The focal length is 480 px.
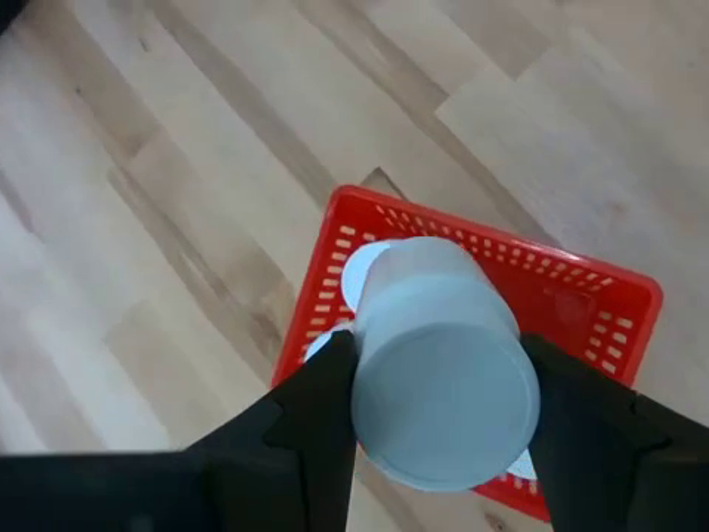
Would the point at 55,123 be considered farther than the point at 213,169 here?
Yes

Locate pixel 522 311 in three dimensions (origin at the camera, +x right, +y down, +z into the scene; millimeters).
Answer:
(91, 24, 253)

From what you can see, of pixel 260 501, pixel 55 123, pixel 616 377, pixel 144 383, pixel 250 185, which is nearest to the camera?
pixel 260 501

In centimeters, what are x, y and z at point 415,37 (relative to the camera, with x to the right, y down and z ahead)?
(3.6, -13.3, 27.7)

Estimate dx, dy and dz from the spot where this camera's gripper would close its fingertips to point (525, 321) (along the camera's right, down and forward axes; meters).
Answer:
(0.073, 0.010, 0.145)

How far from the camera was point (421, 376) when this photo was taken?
81 millimetres

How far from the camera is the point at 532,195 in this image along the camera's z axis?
25.5cm

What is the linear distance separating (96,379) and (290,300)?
156 mm

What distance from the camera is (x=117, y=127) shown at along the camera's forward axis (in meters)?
0.343

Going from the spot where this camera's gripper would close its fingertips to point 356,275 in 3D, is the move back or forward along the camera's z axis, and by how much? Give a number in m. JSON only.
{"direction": "forward", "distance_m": 0.101}

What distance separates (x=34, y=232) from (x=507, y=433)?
384 millimetres

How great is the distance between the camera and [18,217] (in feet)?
1.209

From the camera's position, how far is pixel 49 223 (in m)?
0.359

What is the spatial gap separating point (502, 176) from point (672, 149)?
8.7cm

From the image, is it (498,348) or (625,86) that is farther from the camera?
(625,86)

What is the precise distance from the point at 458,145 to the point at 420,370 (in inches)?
8.31

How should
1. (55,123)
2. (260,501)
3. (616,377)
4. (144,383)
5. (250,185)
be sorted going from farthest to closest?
1. (55,123)
2. (144,383)
3. (250,185)
4. (616,377)
5. (260,501)

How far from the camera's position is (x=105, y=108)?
34.6 centimetres

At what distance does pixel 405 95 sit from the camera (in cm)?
27.9

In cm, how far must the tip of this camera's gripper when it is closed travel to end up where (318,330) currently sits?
14.3

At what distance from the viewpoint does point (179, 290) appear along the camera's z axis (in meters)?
0.324

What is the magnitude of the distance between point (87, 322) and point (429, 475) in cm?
32.7

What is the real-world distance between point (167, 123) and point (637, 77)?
0.942ft

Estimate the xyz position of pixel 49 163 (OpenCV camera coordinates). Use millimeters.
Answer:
(-218, -74, 360)

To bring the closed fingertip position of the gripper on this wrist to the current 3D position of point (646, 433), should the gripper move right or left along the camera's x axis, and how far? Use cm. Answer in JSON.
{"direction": "right", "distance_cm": 1.9}

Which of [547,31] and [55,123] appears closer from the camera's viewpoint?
[547,31]

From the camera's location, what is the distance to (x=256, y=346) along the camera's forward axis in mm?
305
